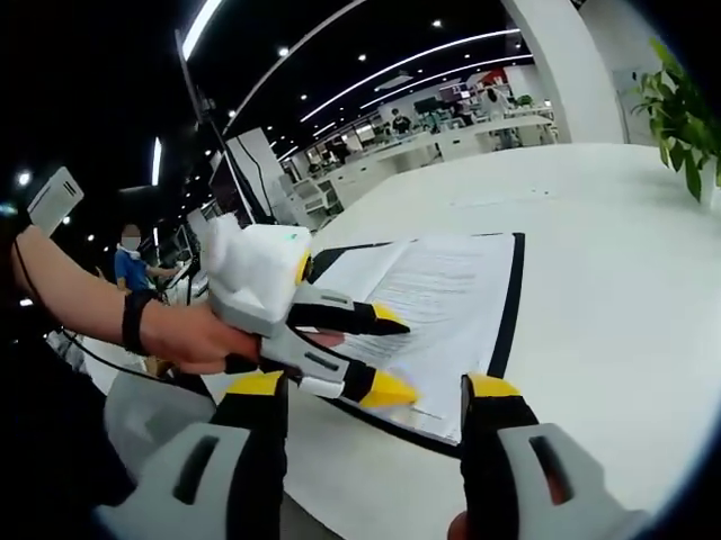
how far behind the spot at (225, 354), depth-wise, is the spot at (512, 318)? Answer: by 5 cm
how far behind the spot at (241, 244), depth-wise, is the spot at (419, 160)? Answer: by 337 cm
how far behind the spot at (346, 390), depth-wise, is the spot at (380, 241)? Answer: by 36 cm
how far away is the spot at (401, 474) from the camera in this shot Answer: The depth is 14 cm.
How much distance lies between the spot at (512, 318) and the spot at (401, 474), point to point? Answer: Roughly 18 cm.
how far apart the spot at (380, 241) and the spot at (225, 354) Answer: It's about 41 cm.
